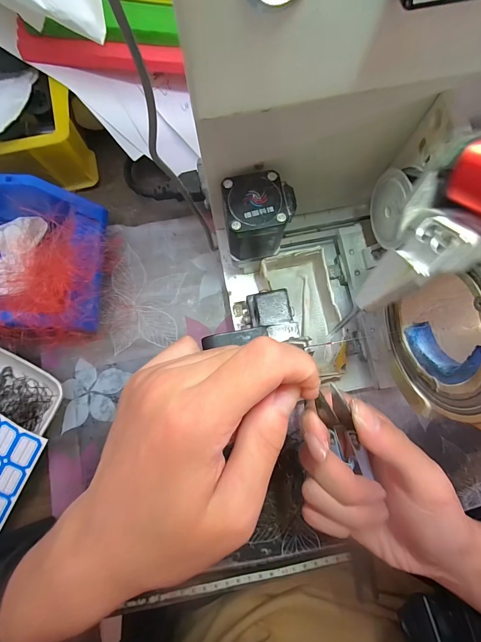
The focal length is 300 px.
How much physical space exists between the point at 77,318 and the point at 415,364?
0.805 ft

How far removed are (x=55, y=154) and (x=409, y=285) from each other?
12.55 inches

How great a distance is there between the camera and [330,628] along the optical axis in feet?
1.092

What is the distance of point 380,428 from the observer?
0.159 m

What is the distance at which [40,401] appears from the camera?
29.2cm

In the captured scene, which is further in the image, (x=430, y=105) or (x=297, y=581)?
(x=297, y=581)

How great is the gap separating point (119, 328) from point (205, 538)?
0.233 meters

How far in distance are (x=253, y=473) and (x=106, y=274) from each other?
0.259m

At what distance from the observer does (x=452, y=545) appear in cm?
15.9

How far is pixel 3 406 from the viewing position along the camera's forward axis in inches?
11.41

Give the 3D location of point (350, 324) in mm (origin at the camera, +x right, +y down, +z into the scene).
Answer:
(102, 3, 282)

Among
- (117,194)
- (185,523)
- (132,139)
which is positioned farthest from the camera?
(117,194)

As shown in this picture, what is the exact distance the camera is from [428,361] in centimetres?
16.8

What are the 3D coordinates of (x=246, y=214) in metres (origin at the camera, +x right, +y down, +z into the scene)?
(0.004, -0.071, 0.205)

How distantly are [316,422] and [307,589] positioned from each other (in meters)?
0.312

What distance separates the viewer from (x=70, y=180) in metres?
0.311

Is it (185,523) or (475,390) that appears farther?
(475,390)

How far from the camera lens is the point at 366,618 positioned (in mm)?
332

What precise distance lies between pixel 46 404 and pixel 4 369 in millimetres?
55

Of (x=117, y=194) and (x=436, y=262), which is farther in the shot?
(x=117, y=194)

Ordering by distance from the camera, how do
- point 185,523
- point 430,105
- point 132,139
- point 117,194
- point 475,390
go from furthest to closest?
point 117,194 > point 132,139 > point 430,105 > point 475,390 > point 185,523

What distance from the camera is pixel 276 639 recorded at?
328mm

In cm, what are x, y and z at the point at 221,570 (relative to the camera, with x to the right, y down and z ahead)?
(-1.7, 22.1, 27.0)
